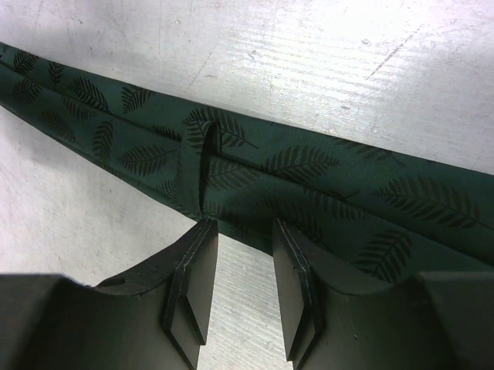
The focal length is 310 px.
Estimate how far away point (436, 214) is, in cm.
11.6
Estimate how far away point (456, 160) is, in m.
0.113
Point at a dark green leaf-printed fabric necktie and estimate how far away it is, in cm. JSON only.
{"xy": [397, 215], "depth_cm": 12.3}
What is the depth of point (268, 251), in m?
0.157
